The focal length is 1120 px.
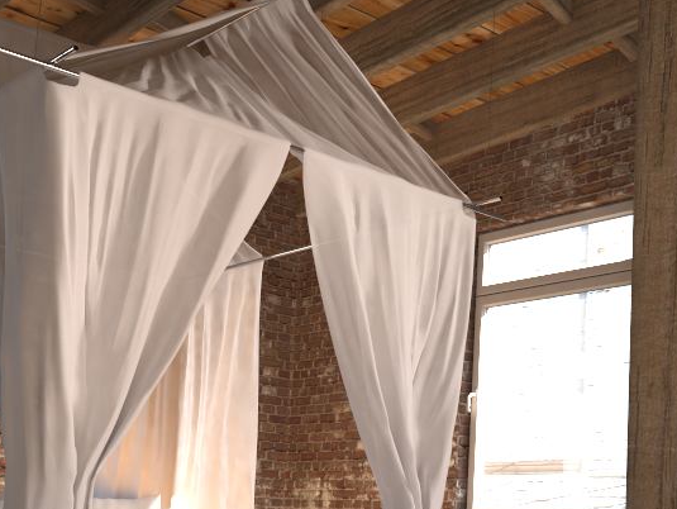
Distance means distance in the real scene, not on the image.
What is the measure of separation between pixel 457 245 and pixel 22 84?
1.72 m

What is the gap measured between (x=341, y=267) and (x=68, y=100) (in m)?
1.10

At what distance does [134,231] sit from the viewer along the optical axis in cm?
349

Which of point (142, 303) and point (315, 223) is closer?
point (142, 303)

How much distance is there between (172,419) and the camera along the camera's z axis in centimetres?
603

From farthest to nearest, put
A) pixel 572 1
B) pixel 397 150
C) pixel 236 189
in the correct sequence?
pixel 572 1 → pixel 397 150 → pixel 236 189

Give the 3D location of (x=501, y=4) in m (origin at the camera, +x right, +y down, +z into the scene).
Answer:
(0.76, -1.16, 5.38)

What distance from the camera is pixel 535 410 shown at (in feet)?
21.0

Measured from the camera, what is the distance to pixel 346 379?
4034mm

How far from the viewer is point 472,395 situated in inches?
265

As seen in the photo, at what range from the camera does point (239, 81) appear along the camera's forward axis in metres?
4.41

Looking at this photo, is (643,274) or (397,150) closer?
(643,274)

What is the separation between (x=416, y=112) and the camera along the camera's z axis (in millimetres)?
6622

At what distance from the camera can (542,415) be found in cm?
634

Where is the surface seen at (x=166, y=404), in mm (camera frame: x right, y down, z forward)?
(-925, 810, 6032)

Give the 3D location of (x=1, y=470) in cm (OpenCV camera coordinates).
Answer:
(-200, 129, 668)

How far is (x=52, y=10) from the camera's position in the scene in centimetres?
617

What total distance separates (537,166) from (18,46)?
3.34m

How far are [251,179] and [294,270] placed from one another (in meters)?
4.58

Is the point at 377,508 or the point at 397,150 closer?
the point at 397,150

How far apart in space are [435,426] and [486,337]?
8.90 feet

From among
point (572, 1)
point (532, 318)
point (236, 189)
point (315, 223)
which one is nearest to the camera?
point (236, 189)

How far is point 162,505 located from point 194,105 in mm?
2884
